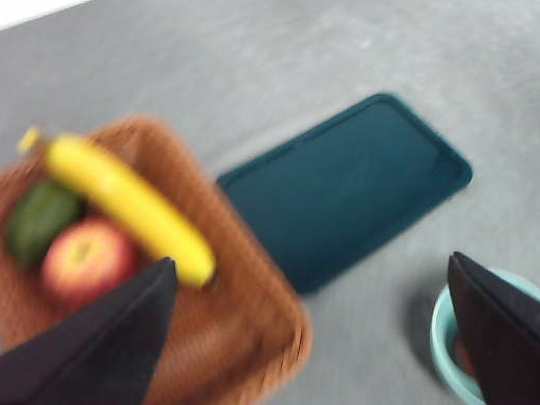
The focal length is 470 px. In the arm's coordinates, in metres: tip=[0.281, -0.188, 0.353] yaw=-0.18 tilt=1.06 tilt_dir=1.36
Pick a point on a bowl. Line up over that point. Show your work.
Bowl: at (445, 343)
Where the gripper would land: below the picture
Offset right in the picture ≈ 0.131 m
Offset up in the picture ≈ 0.091 m
Picture right, in the arm's axes = (cos(yaw), sin(yaw)) = (cos(-0.18), sin(-0.18)) = (0.984, -0.179)
Picture up, in the arm's axes = (-sin(yaw), cos(yaw)) = (0.179, 0.984)
Move = offset right · picture right + offset up · picture up = 0.131 · (0.984, -0.179) + 0.091 · (0.179, 0.984) = (0.145, 0.066) m
New position = tip + move = (0.281, -0.188) + (0.145, 0.066) = (0.426, -0.122) m
Distance to move = √(0.145² + 0.066²) = 0.159 m
Lined up to begin with (within 0.02 m)? 0.159 ≥ 0.02, so no
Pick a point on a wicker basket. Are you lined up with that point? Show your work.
Wicker basket: at (255, 316)
Where the gripper would land: below the picture
Offset right in the picture ≈ -0.039 m
Offset up in the picture ≈ 0.104 m
Picture right, in the arm's axes = (cos(yaw), sin(yaw)) = (cos(-0.18), sin(-0.18)) = (0.984, -0.179)
Picture up, in the arm's axes = (-sin(yaw), cos(yaw)) = (0.179, 0.984)
Move = offset right · picture right + offset up · picture up = -0.039 · (0.984, -0.179) + 0.104 · (0.179, 0.984) = (-0.020, 0.109) m
New position = tip + move = (0.281, -0.188) + (-0.020, 0.109) = (0.261, -0.079) m
Distance to move = √((-0.020)² + 0.109²) = 0.111 m
Lined up (within 0.02 m)? 0.111 ≥ 0.02, so no
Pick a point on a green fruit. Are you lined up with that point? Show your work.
Green fruit: at (40, 219)
Where the gripper would land: below the picture
Offset right in the picture ≈ -0.222 m
Offset up in the picture ≈ 0.163 m
Picture right, in the arm's axes = (cos(yaw), sin(yaw)) = (cos(-0.18), sin(-0.18)) = (0.984, -0.179)
Picture up, in the arm's axes = (-sin(yaw), cos(yaw)) = (0.179, 0.984)
Move = offset right · picture right + offset up · picture up = -0.222 · (0.984, -0.179) + 0.163 · (0.179, 0.984) = (-0.189, 0.200) m
New position = tip + move = (0.281, -0.188) + (-0.189, 0.200) = (0.092, 0.012) m
Distance to move = √((-0.189)² + 0.200²) = 0.275 m
Lined up (within 0.02 m)? 0.275 ≥ 0.02, so no
